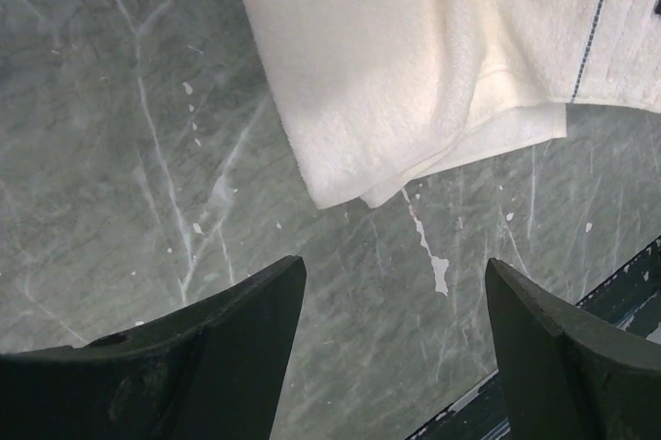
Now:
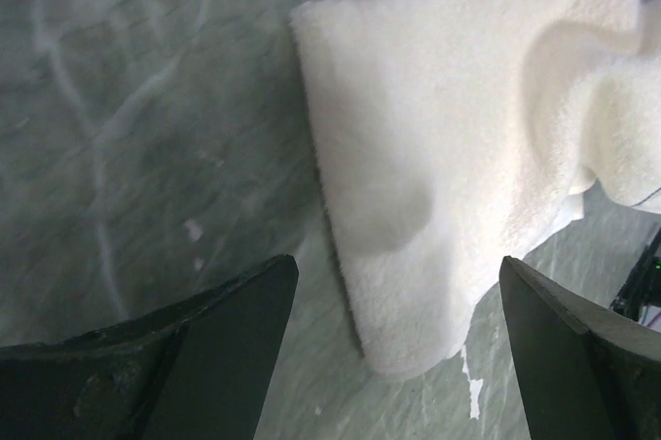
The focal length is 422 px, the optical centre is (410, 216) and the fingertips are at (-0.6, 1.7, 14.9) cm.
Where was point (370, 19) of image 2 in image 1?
out of view
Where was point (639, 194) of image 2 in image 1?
[564, 76]
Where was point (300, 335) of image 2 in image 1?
[260, 169]
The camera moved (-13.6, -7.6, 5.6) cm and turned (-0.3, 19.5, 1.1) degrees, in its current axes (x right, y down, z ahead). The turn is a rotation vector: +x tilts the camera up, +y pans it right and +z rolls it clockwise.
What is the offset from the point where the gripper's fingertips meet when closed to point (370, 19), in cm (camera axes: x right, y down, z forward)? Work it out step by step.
Match in image 1: out of view, so can't triangulate
Depth by eye ≈ 13.3 cm
Right of the camera = (x - centre x) * depth / focal length = (370 - 410) * 13.3 / 422 = -1.3 cm
Down from the camera = (y - centre y) * depth / focal length = (19 - 216) * 13.3 / 422 = -6.2 cm
From the fingertips = (right, down, depth) - fingertips = (-1.3, -6.2, 13.3) - (-0.6, 1.7, 14.9) = (-0.7, -7.9, -1.6) cm
If I closed now, would that point be between the fingertips? no
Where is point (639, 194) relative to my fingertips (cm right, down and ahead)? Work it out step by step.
Match in image 1: (564, 76)
Lens distortion: small
Corrected for the turn = (564, 76) rotated by (0.3, -19.5, -1.1) degrees = (412, 81)
Disparity in x = 412 - 639 = -227 px
Pixels from centre = 412 - 410 = 2 px
Depth = (focal length * move right - pixels from centre * move ahead) / disparity = (422 * (-13.6) - 2 * 5.6) / (-227) = (-5739.2 - 11.2) / (-227) = -5750.4 / (-227) = 25.3 cm
Right of the camera = (x - centre x) * depth / focal length = (639 - 410) * 25.3 / 422 = 13.7 cm
Down from the camera = (y - centre y) * depth / focal length = (194 - 216) * 25.3 / 422 = -1.3 cm
From the fingertips = (right, down, depth) - fingertips = (13.7, -1.3, 25.3) - (-0.6, 1.7, 14.9) = (14.3, -3.0, 10.4) cm
If I closed now, would that point be between the fingertips? no
